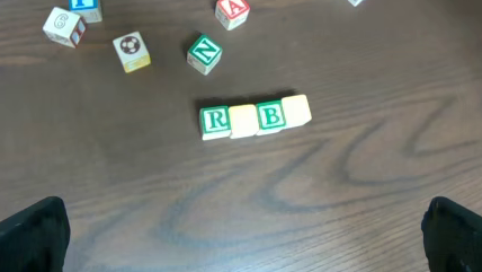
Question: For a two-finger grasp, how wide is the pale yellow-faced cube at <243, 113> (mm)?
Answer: 30 millimetres

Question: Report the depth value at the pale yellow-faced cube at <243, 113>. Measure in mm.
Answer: 397 millimetres

